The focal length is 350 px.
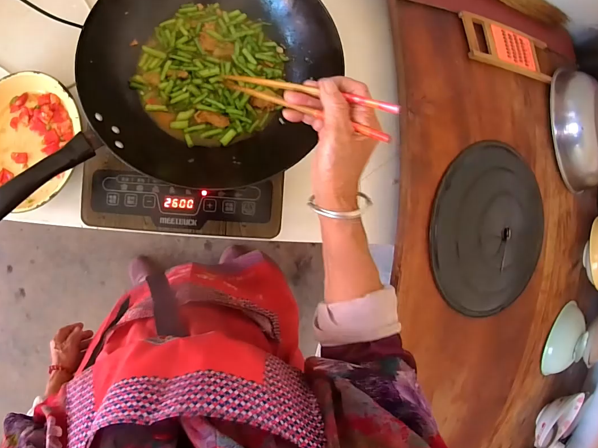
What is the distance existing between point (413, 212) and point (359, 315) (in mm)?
260

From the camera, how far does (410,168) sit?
1.738 ft

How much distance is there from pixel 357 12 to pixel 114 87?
1.497ft

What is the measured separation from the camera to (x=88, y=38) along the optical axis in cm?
31.7

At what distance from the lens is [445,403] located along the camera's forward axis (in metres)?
0.576

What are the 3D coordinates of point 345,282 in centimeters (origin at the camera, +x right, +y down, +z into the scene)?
(4.7, 5.6, 33.7)

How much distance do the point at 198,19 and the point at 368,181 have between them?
0.378m

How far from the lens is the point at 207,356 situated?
25.0 cm

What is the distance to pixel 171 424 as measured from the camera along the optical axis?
0.207 metres

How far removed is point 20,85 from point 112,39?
0.235 meters

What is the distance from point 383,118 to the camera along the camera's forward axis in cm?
58.7

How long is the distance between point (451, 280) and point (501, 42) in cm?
45.4

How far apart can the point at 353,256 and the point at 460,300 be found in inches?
13.40

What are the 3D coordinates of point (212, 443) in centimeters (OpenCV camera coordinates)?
(-4.2, 13.5, 17.9)

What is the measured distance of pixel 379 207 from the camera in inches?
23.80

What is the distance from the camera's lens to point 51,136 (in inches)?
16.84

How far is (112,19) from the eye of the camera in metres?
0.336

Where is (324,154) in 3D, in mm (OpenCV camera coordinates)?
(24, -60, 308)
